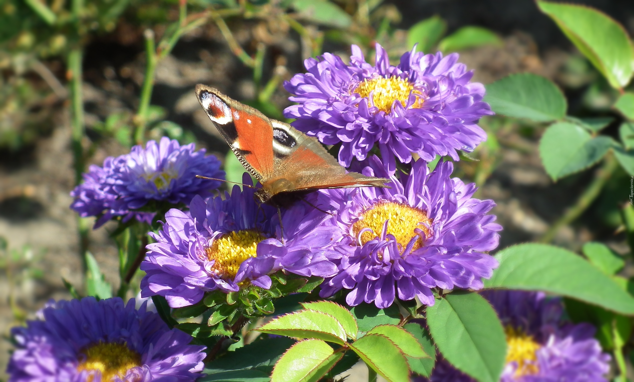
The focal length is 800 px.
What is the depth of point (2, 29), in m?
0.415
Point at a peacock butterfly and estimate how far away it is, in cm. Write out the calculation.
Pixel: (276, 150)
Opposite edges: (196, 97), (384, 186)
Span in pixels = sqrt((384 - 196)**2 + (186 - 97)**2) = 208 px
Physical span ~ 5.8 cm
Distance from the camera = focal length * physical span / span in pixels = 800 * 5.8 / 208 = 22.3 cm
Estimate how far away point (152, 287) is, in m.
0.190
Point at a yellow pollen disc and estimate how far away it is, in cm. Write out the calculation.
Pixel: (396, 223)
Opposite edges: (355, 222), (431, 223)
Span in pixels = sqrt((431 - 355)**2 + (223 - 222)**2) = 76 px
Physical span ~ 2.0 cm
Distance from the camera = focal length * physical span / span in pixels = 800 * 2.0 / 76 = 21.1 cm
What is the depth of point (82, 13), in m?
0.399
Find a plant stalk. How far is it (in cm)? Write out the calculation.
Pixel: (146, 87)
Opposite edges: (139, 143), (152, 30)
Span in pixels = sqrt((152 - 139)**2 + (143 - 30)**2) = 114 px
Physical span ~ 4.4 cm
Distance from the camera = focal length * physical span / span in pixels = 800 * 4.4 / 114 = 30.9 cm
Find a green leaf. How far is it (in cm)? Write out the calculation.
Pixel: (307, 326)
Opposite edges: (258, 328), (345, 330)
Span in pixels = sqrt((345 - 258)**2 + (330 - 328)**2) = 87 px
Physical span ~ 2.0 cm
Distance from the camera = focal length * physical span / span in pixels = 800 * 2.0 / 87 = 18.4 cm
